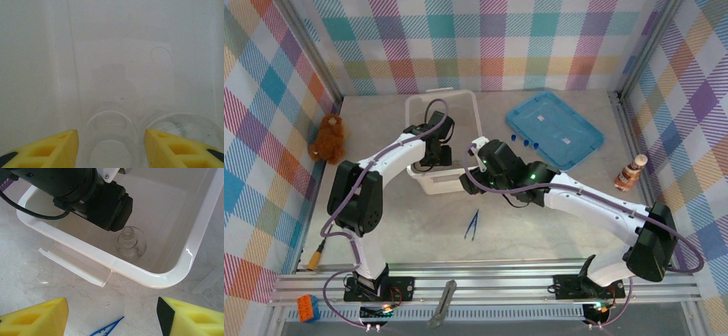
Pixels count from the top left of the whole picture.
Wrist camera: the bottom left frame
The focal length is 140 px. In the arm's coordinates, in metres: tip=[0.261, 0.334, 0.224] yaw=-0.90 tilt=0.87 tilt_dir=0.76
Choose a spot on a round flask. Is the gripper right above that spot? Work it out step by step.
Round flask: pixel (131, 241)
Where the gripper would land: (124, 309)
Offset right in the picture ≈ 0.022 m
Offset up in the picture ≈ 0.114 m
Picture right, in the arm's axes = (cos(yaw), sin(yaw)) = (cos(-0.90), sin(-0.90)) = (0.622, -0.783)
Picture up, in the arm's axes = (-sin(yaw), cos(yaw)) = (0.783, 0.622)
Move = offset right × picture right + offset up × picture up = 0.022 × (0.622, -0.783) + 0.114 × (0.783, 0.622) = (0.103, 0.054) m
New position = tip + move = (0.261, 0.334) + (0.103, 0.054) = (0.364, 0.388) m
Distance to move = √(0.103² + 0.054²) = 0.116 m
Lined up (within 0.02 m)? 0.116 ≥ 0.02, so no
